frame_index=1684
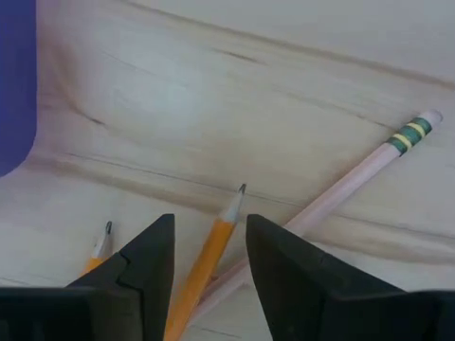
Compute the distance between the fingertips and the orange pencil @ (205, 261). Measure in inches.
Something like 0.8 inches.

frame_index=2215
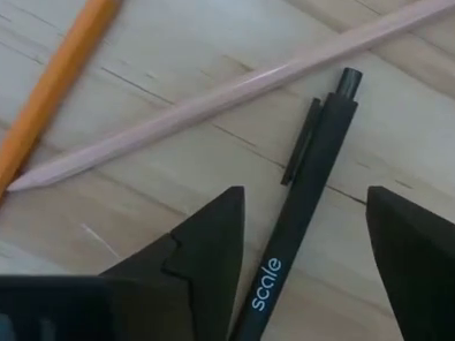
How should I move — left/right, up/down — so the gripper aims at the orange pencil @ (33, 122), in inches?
Jog 3.2 inches to the left and 0.8 inches up.

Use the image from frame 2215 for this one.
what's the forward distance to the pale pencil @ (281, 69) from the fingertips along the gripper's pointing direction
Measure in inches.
Around 0.9 inches forward.

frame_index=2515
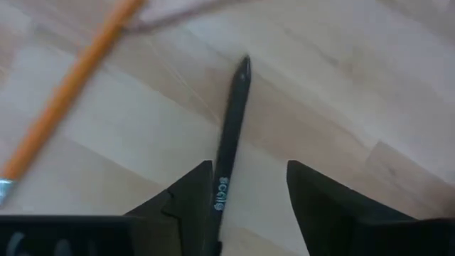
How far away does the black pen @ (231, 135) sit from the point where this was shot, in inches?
Approximately 4.9 inches.

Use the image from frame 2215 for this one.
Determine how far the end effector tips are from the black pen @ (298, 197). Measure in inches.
0.4 inches in a straight line.

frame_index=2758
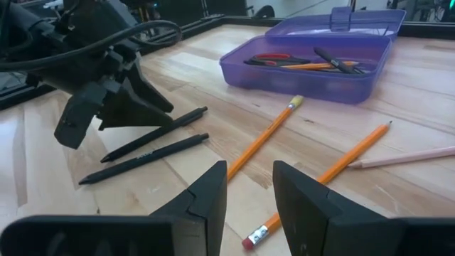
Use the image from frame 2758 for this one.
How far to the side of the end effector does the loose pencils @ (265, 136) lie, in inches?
That's 1.1 inches to the right.

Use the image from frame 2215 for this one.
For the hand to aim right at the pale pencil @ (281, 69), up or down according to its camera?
I'd say up.

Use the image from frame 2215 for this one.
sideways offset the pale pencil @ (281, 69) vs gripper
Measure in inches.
Approximately 0.3 inches to the left.

